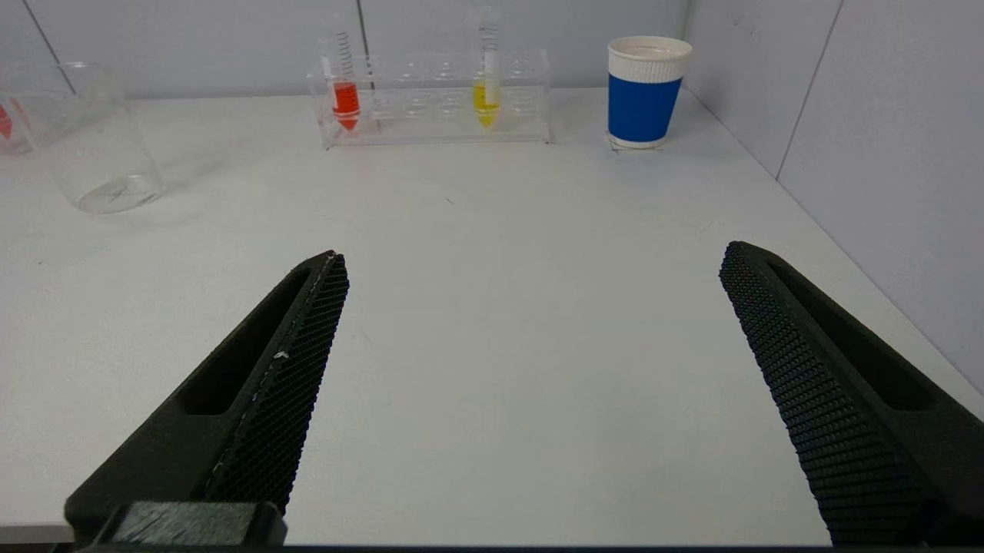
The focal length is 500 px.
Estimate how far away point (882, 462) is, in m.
0.072
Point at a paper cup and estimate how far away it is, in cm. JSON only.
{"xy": [647, 58], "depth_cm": 44.1}
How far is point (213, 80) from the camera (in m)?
0.657
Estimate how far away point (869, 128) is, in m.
0.333
